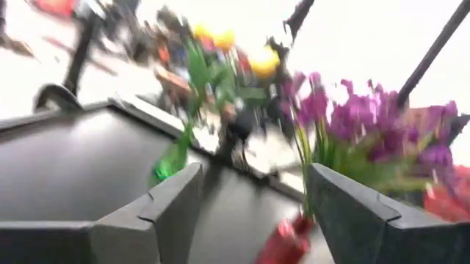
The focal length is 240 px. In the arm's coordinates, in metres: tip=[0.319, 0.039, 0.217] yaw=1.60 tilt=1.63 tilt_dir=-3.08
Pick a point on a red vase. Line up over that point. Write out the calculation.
Red vase: at (286, 246)
Spot straight below the gripper: below the image
Gap right in the image ≈ 0.148 m
Gap up in the image ≈ 0.191 m
Image right, in the arm's axes = (cos(yaw), sin(yaw)) = (cos(1.60), sin(1.60)) = (-0.029, 1.000)
Image up, in the arm's axes = (-sin(yaw), cos(yaw)) = (-1.000, -0.029)
Move = gap right × image right + gap up × image up = 0.148 × (-0.029, 1.000) + 0.191 × (-1.000, -0.029) = (-0.195, 0.142) m
Goal = tip + move = (0.319, 0.039) + (-0.195, 0.142) = (0.124, 0.181) m
Length of the move = √((-0.195)² + 0.142²) = 0.241 m
Lined up already (within 0.02 m)? 0.241 ≥ 0.02, so no
